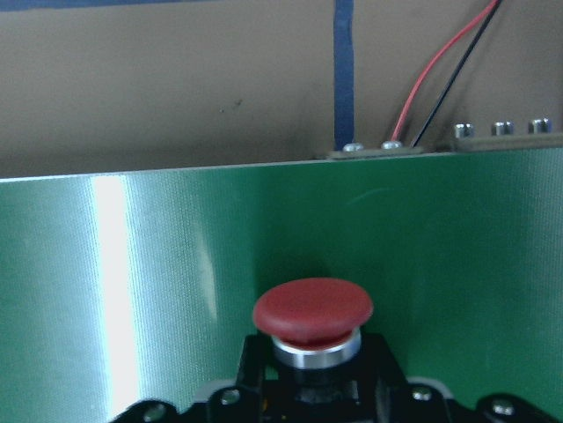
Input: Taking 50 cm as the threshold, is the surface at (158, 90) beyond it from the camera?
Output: no
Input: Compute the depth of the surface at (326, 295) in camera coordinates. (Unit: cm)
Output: Depth: 14.6 cm.
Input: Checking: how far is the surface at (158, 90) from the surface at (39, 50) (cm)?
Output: 6.6 cm or so.
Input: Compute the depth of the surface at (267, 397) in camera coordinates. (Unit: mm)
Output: That's 138 mm.
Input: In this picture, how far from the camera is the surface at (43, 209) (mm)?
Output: The camera is 155 mm from the surface at (43, 209).
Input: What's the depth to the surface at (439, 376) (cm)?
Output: Approximately 16.2 cm.
